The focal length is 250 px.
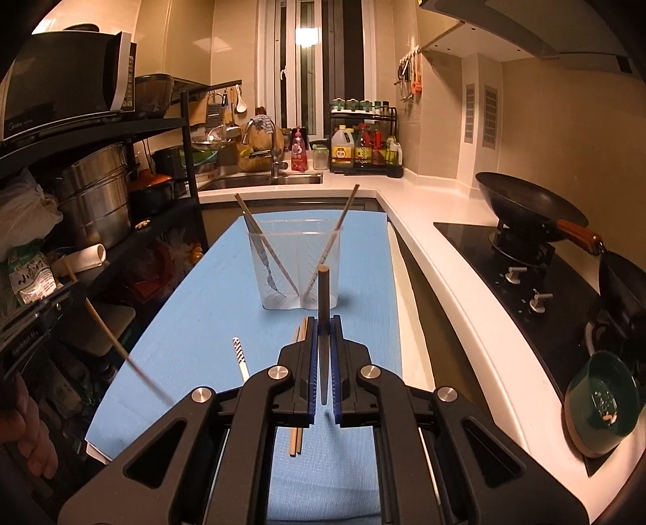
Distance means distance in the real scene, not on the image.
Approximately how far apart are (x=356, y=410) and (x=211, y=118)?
1755mm

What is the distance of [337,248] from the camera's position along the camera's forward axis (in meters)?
0.396

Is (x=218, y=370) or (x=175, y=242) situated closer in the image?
(x=218, y=370)

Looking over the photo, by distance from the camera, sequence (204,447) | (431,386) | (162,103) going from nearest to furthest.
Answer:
(204,447)
(431,386)
(162,103)

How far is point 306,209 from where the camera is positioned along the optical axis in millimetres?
1053

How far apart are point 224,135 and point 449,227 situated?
1384mm

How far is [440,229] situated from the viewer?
623mm

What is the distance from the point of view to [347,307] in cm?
45.5

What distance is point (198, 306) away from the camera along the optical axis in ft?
1.493

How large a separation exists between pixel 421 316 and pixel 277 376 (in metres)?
0.415

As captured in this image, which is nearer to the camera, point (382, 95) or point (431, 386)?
point (431, 386)

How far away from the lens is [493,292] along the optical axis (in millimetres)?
381

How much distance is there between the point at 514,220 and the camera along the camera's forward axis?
1.402 ft

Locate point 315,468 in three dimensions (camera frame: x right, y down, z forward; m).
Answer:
(-0.008, 0.227, 0.207)

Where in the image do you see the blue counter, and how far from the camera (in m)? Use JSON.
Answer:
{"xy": [210, 307], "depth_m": 0.452}

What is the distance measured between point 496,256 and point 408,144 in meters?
0.881

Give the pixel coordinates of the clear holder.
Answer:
(297, 267)

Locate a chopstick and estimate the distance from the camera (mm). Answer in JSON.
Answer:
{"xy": [323, 299], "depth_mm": 120}

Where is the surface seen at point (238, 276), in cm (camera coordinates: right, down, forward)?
(-19.1, 2.8, 54.5)

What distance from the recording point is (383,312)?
0.439m
